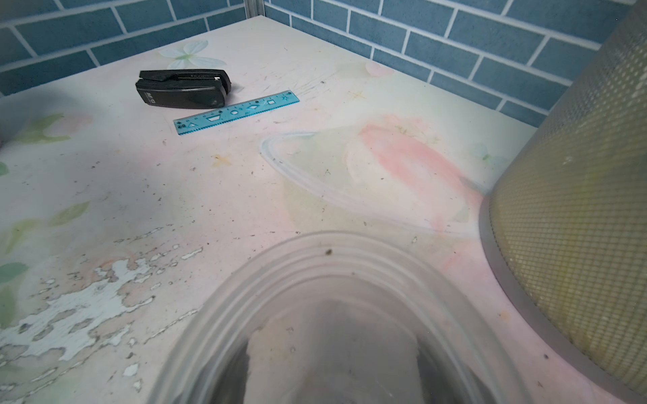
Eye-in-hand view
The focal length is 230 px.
**Distance from the surface at (x=370, y=262) to the surface at (x=523, y=45)?**
37.9 cm

**Hey, which is nearer the camera, the surface at (x=370, y=262) or the surface at (x=337, y=34)?**
The surface at (x=370, y=262)

**What's the distance to the surface at (x=170, y=387) from the camera position?**
14.4 cm

**Who's farther from the camera here, the surface at (x=140, y=246) or the surface at (x=549, y=178)?**
The surface at (x=140, y=246)

